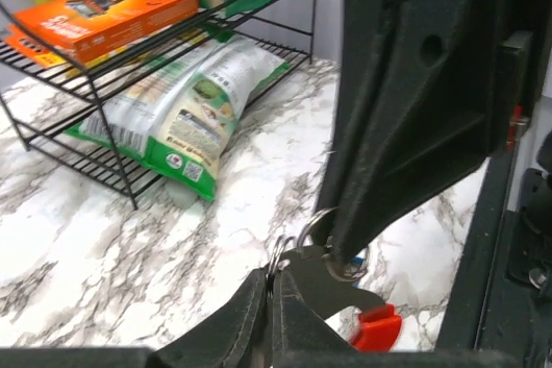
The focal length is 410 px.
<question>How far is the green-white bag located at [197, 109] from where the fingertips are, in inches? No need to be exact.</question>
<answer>14 inches</answer>
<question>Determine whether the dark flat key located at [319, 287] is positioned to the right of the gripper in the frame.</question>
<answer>yes</answer>
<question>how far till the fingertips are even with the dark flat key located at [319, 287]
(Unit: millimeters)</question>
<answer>6 millimeters</answer>
